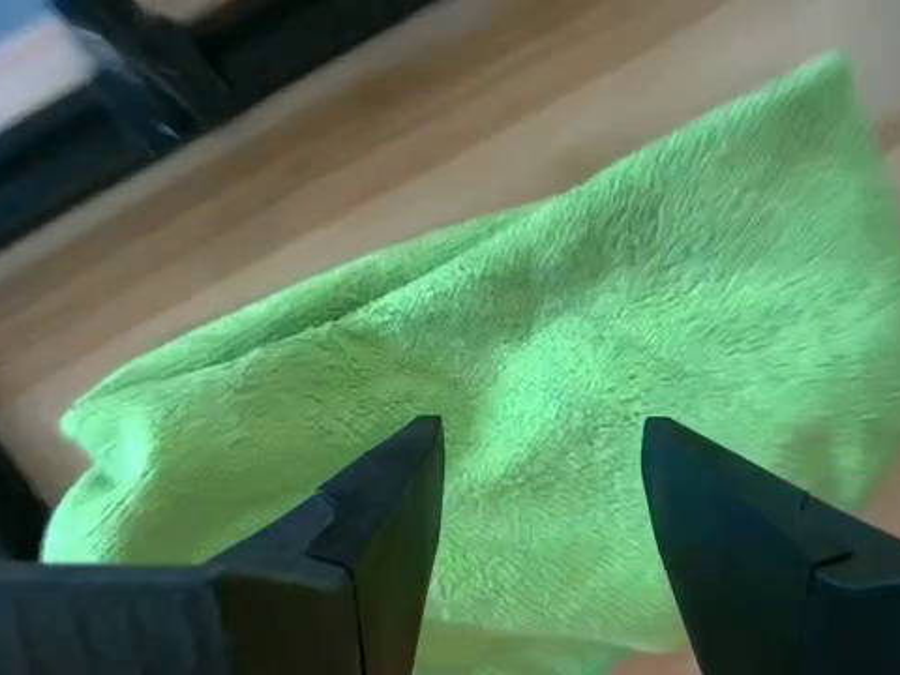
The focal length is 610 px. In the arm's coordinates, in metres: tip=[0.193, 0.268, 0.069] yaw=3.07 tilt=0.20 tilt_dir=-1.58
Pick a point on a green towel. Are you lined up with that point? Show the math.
Green towel: pixel (692, 293)
Where the gripper would land: (537, 388)
Gap right in the picture ~ 0.039 m
Gap up in the picture ~ 0.025 m
Picture right, in the arm's axes = (cos(yaw), sin(yaw)) = (cos(3.07), sin(3.07)) = (-0.997, 0.072)
Picture up, in the arm's axes = (-sin(yaw), cos(yaw)) = (-0.072, -0.997)
Move = gap right * picture right + gap up * picture up = 0.039 * (-0.997, 0.072) + 0.025 * (-0.072, -0.997) = (-0.041, -0.022) m
Goal = tip + move = (0.193, 0.268) + (-0.041, -0.022) = (0.152, 0.246) m
Distance to move = sqrt((-0.041)**2 + (-0.022)**2) = 0.047 m
Lined up (within 0.02 m)? 0.047 >= 0.02, so no
